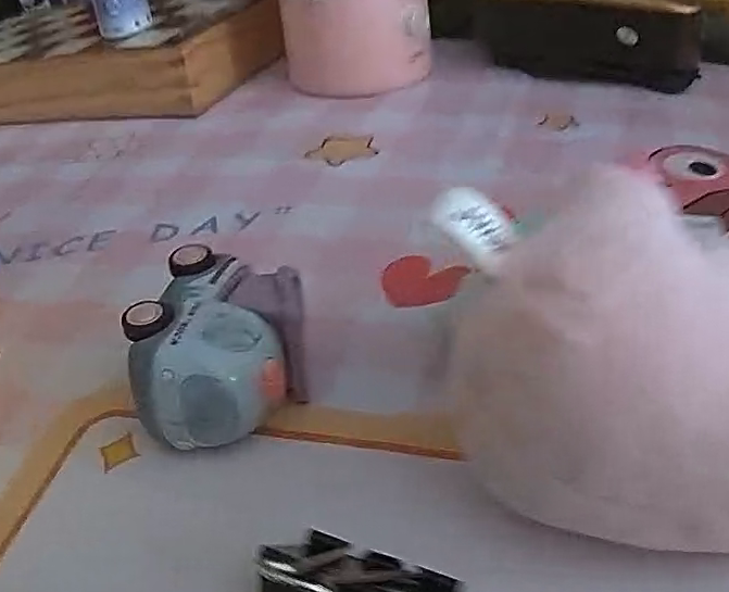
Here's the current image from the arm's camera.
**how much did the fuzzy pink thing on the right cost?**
i can't tell its price from the photo.

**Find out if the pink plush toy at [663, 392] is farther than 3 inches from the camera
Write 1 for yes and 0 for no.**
1

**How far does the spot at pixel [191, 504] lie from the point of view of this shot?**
Roughly 8.4 inches from the viewpoint.

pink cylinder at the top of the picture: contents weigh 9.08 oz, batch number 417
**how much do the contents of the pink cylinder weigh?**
9.08 oz

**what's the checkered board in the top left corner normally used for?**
it's normally used for playing board games like chess.

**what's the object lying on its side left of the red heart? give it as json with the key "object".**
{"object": "toy car"}

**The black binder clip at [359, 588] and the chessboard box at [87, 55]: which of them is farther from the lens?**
My answer is the chessboard box.

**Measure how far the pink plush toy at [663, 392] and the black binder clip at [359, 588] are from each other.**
My estimate is 3.0 inches.

